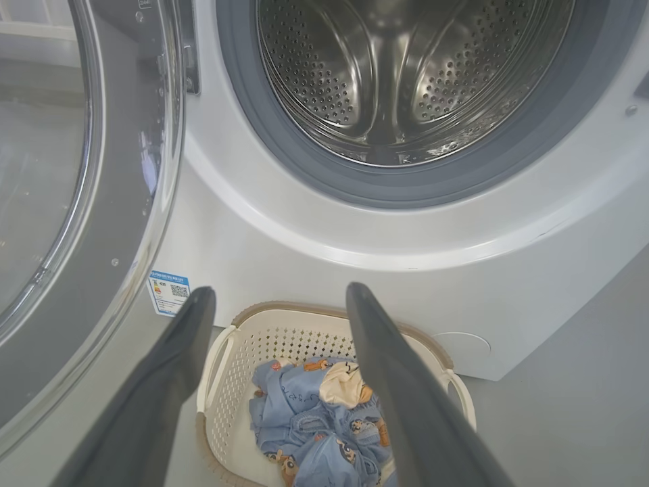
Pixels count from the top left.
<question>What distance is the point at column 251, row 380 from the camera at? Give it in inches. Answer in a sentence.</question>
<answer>The depth of the point at column 251, row 380 is 19.1 inches.</answer>
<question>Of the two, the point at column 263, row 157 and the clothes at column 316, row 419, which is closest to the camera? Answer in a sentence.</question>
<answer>From the camera's viewpoint, the closer of the point at column 263, row 157 and the clothes at column 316, row 419 is the point at column 263, row 157.</answer>
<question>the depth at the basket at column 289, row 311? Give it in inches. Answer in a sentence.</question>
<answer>The photo places the basket at column 289, row 311 at a depth of 18.0 inches.</answer>
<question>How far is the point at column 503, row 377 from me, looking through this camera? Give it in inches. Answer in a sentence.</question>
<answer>The z-distance from the camera to the point at column 503, row 377 is 23.1 inches.</answer>
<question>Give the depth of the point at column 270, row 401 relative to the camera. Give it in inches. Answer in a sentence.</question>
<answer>The distance from the camera to the point at column 270, row 401 is 16.7 inches.</answer>
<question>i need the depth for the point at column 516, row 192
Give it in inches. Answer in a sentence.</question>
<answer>The distance from the camera to the point at column 516, row 192 is 13.8 inches.</answer>
